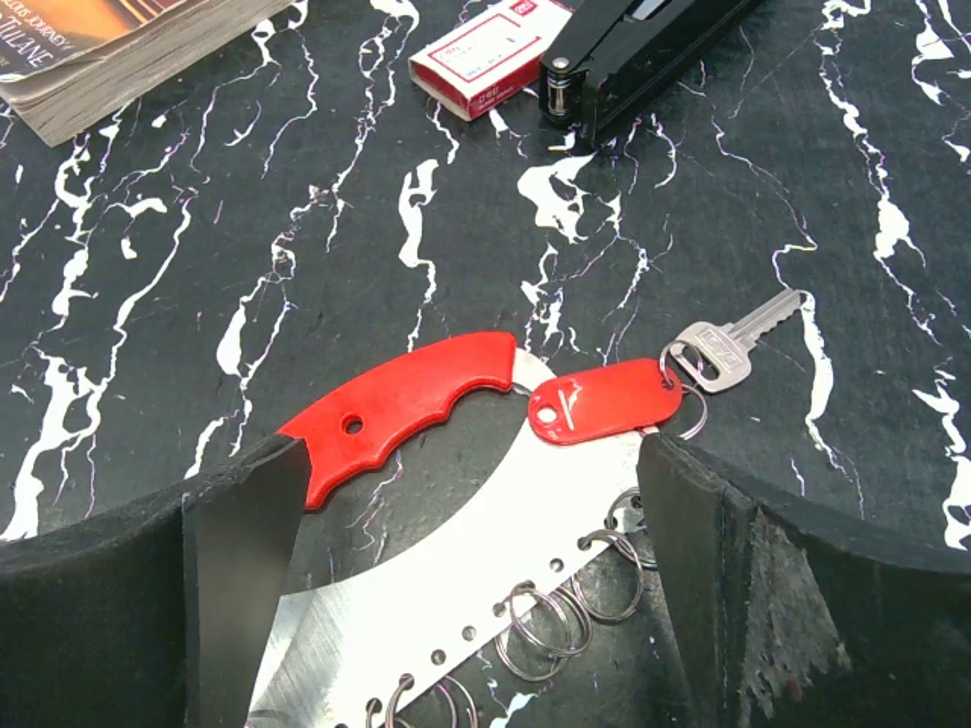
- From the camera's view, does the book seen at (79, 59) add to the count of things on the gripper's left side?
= yes
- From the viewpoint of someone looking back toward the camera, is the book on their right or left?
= right
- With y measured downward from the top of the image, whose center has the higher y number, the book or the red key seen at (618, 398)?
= the red key
